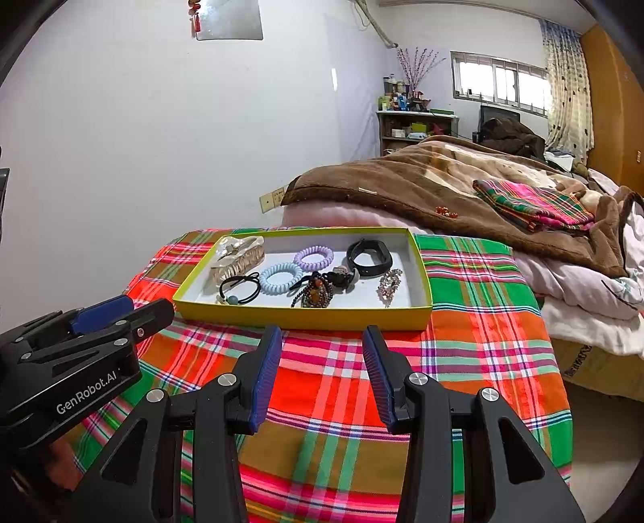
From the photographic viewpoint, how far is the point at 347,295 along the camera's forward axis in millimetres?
271

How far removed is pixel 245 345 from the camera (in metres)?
0.231

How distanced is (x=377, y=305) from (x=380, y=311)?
0.045m

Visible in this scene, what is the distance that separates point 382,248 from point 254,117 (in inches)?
42.79

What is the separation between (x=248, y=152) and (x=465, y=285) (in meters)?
1.124

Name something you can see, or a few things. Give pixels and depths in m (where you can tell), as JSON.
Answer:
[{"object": "yellow-green box", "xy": [306, 318], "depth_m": 0.228}, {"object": "sparkly clip", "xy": [389, 285], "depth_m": 0.277}, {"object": "dark bead bracelet", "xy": [314, 296]}]

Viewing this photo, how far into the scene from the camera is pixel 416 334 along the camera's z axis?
0.711ft

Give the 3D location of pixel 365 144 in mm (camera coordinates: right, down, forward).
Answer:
(386, -1070, 1900)

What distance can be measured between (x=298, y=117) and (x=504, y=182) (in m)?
1.138

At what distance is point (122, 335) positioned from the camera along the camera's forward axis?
0.295 feet

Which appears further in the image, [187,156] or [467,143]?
[467,143]

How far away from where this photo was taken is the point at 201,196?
94.8 cm

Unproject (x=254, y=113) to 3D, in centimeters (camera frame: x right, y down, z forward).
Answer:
(-31.7, -76.4, 100.7)

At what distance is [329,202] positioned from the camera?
1.712ft

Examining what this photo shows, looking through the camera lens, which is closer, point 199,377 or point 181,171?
point 199,377

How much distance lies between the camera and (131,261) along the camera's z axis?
757 millimetres

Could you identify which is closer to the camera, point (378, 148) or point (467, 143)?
point (467, 143)

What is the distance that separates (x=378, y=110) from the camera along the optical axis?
6.247ft
